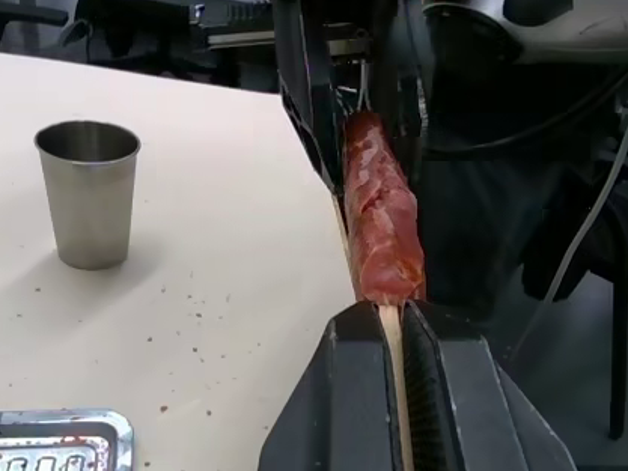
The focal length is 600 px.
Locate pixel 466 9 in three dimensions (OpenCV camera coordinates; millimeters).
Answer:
(86, -128, 346)

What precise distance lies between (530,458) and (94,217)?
0.341 m

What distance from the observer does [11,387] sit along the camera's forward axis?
0.934 ft

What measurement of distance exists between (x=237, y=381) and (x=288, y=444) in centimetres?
25.9

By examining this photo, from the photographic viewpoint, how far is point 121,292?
36.3 centimetres

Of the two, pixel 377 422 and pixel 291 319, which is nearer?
pixel 377 422

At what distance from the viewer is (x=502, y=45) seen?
0.354 metres

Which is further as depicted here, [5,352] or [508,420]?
[5,352]

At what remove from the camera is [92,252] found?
37.2cm

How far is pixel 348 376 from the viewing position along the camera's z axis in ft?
0.231

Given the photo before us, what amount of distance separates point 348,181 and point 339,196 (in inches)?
0.87

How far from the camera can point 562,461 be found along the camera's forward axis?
0.202 feet

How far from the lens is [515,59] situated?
1.189 feet

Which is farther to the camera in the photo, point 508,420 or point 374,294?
point 374,294

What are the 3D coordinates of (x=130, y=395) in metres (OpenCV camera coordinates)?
(-0.090, 0.079, 0.294)

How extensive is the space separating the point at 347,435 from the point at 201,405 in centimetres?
24.9

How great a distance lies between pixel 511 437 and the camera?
0.062 meters

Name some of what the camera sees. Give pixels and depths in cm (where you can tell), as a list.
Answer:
- wooden skewer (401, 396)
- cup (88, 194): 35.5 cm
